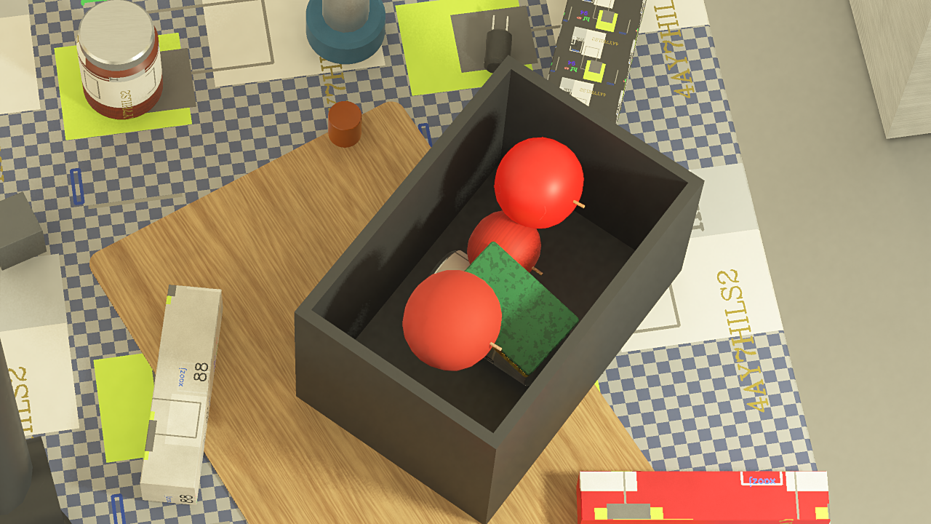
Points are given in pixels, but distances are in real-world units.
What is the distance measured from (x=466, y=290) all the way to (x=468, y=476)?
0.163 metres

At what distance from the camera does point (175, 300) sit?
2.432 metres

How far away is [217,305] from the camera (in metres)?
2.432

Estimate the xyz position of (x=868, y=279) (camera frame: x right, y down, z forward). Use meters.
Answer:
(0.484, 0.021, 3.407)

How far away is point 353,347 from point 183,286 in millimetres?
226

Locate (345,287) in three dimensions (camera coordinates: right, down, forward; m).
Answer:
(-0.099, 0.021, 2.341)

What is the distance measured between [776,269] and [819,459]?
0.248m

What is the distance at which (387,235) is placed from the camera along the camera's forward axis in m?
2.361

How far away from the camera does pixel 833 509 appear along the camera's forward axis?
3.274m

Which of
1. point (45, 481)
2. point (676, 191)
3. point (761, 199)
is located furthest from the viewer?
point (761, 199)

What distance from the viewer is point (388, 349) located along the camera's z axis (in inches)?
96.91

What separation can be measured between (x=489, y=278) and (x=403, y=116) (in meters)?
0.273

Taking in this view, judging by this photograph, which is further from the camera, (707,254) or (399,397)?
(707,254)

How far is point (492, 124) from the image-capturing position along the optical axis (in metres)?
2.451

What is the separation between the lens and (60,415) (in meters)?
2.427

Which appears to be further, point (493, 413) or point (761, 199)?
point (761, 199)

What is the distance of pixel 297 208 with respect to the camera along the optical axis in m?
2.521
